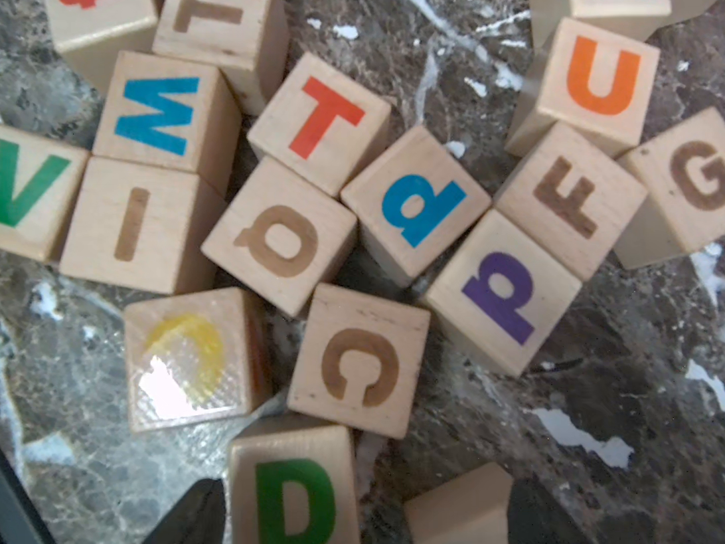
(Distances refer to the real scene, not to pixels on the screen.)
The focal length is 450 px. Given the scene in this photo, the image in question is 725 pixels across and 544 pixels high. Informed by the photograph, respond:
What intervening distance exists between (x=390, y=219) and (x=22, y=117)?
134mm

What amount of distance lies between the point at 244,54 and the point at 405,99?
57mm

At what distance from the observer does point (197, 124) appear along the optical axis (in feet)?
0.39

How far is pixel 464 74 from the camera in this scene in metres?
0.15

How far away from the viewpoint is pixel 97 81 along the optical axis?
0.454 ft

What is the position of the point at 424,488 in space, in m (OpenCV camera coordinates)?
(0.018, 0.060, 0.137)

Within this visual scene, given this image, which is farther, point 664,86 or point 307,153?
point 664,86

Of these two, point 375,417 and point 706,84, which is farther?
point 706,84

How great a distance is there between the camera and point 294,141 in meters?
0.12

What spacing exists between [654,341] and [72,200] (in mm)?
177

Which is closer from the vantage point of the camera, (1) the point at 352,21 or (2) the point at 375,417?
(2) the point at 375,417

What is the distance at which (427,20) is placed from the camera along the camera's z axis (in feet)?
0.51

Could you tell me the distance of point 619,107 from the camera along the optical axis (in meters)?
0.12

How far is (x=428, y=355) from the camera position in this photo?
142mm

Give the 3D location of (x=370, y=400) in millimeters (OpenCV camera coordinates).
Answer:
(2, 29, 111)

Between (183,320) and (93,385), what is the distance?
52 mm

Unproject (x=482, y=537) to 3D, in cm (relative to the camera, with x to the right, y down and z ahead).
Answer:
(2.8, 5.7, 10.8)

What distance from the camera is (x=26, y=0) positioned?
0.16 meters

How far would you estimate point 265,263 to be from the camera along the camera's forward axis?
0.376 feet

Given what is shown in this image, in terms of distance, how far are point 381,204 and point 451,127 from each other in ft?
0.17
